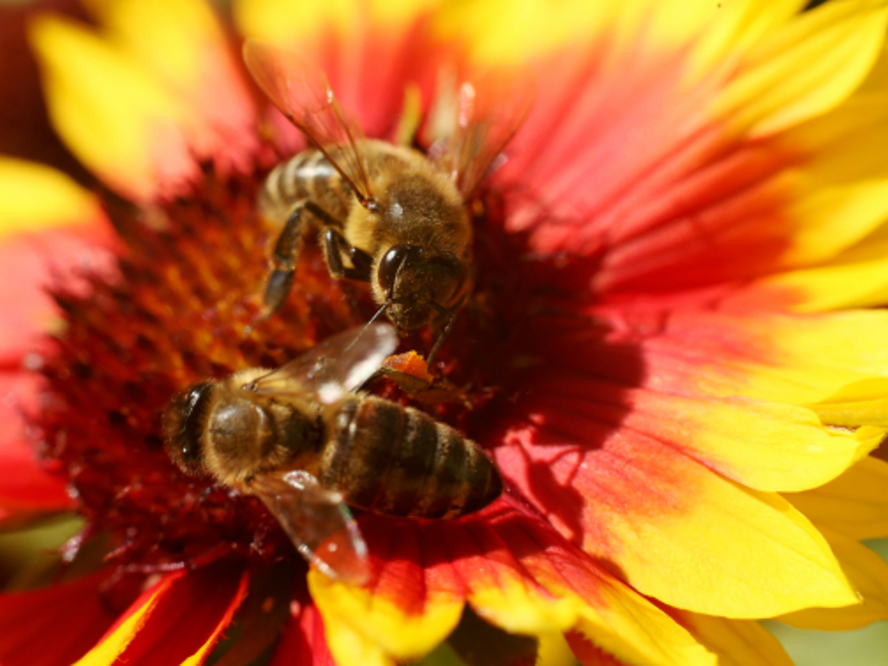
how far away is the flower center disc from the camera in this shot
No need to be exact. 3 inches.
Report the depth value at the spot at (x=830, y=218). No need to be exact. 3 inches.
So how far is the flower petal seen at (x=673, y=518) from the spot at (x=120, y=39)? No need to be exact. 2 inches.
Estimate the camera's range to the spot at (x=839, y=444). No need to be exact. 2 inches.
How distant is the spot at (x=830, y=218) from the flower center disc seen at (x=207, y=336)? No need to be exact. 1 inch.
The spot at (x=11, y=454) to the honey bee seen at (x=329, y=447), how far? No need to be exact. 1 inch.
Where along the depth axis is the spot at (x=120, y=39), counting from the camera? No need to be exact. 4 inches.
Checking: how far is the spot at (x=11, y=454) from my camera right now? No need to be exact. 3 inches.
